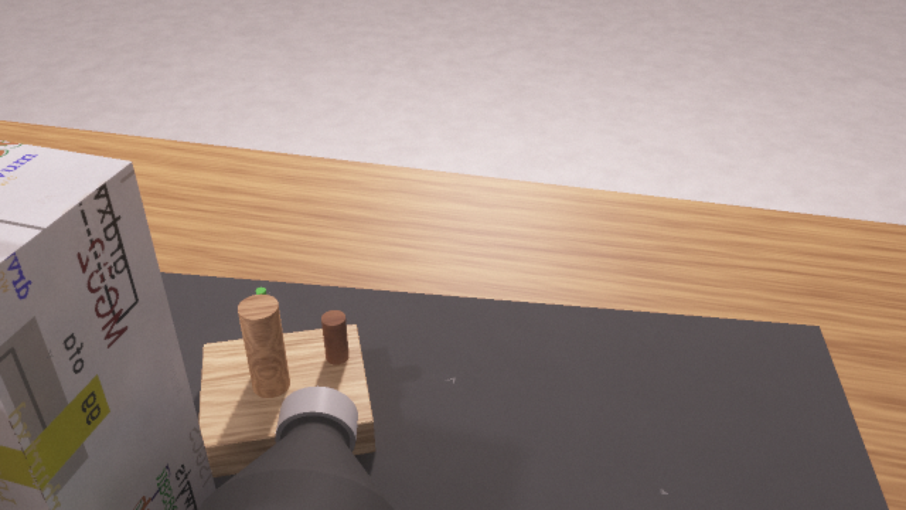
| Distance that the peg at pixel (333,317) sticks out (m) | 0.023 |
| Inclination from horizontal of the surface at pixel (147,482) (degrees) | 90 |
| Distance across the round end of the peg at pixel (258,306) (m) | 0.016 |
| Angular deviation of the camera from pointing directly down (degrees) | 55 |
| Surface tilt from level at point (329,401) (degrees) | 22 |
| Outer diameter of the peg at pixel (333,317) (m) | 0.011 |
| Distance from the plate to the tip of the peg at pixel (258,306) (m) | 0.043 |
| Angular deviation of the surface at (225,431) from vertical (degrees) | 90 |
